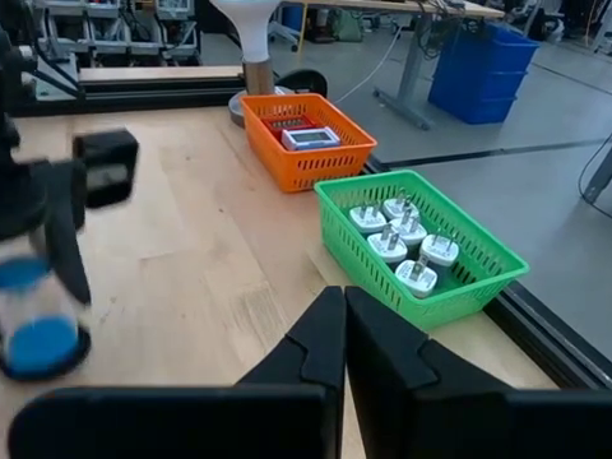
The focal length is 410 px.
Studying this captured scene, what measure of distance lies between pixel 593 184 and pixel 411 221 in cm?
257.2

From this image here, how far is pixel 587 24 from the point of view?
16.568 feet

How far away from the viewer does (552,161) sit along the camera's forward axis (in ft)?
9.09

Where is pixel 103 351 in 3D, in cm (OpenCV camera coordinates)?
(-13.6, 8.2, 27.3)

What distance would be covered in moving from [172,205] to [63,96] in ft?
0.89

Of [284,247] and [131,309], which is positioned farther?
[284,247]

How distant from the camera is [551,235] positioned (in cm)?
205.3

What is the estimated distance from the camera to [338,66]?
3861 millimetres

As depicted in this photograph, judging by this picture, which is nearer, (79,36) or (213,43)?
(79,36)

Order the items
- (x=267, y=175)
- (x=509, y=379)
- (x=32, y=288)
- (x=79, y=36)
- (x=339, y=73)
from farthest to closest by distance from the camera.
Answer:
(x=339, y=73)
(x=79, y=36)
(x=267, y=175)
(x=509, y=379)
(x=32, y=288)

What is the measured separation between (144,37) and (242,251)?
2040 millimetres

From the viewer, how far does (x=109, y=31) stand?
6.240ft

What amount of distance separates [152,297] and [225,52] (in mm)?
3191

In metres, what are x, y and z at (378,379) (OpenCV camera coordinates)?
(0.013, 0.026, 0.072)

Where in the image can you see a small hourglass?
(29, 310)

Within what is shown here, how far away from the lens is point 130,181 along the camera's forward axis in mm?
272

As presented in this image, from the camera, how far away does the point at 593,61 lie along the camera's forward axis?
5.16m

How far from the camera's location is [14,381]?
248mm
